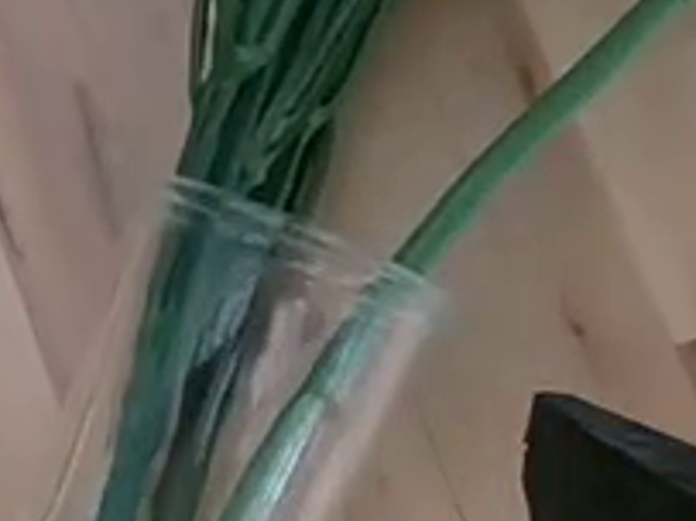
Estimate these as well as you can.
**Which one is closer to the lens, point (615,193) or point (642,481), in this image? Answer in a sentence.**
In the depth comparison of point (615,193) and point (642,481), the closer one is point (642,481).

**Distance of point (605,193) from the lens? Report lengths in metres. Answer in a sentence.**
In camera coordinates, point (605,193) has a depth of 0.172m.

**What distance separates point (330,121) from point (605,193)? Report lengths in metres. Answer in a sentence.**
Point (330,121) and point (605,193) sit about 0.041m from each other.

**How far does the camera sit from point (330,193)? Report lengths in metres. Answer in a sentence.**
The depth of point (330,193) is 0.172m.

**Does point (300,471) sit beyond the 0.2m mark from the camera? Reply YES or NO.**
NO.

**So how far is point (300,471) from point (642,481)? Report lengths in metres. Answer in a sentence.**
The actual distance between point (300,471) and point (642,481) is close to 0.082m.

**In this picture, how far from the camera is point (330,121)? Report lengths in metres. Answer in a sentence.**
The camera depth at point (330,121) is 0.171m.

